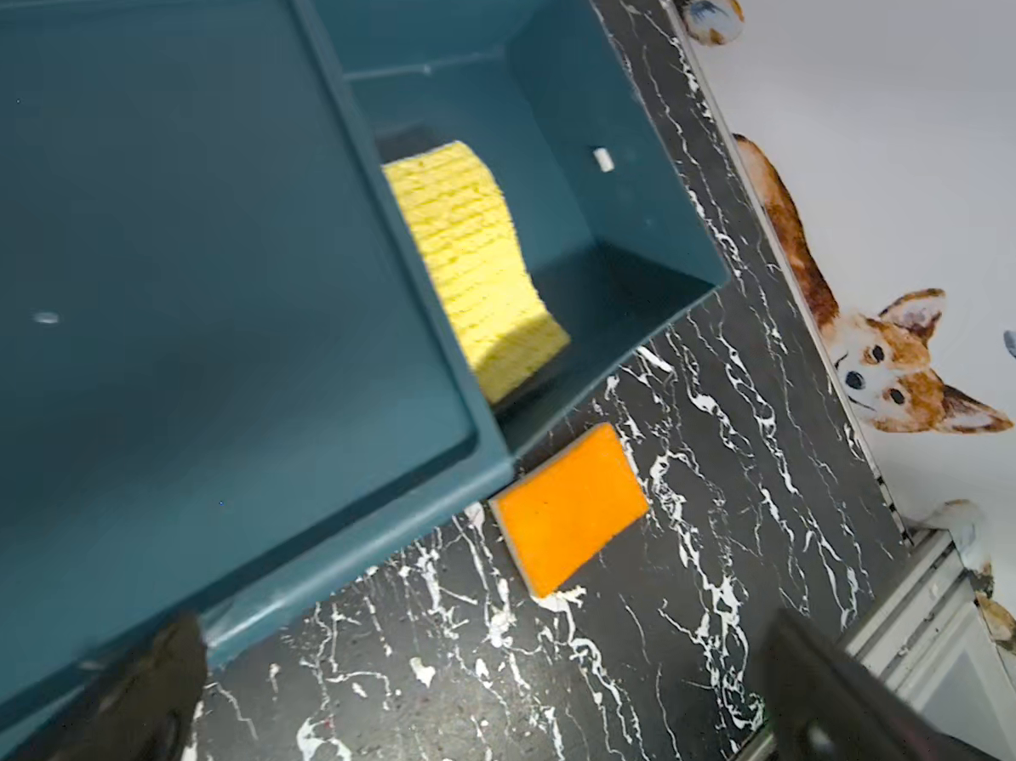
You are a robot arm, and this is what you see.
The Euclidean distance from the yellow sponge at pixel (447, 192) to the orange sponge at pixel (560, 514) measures 10 in.
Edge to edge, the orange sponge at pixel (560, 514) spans 3 in.
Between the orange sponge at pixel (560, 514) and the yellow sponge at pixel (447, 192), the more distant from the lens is the orange sponge.
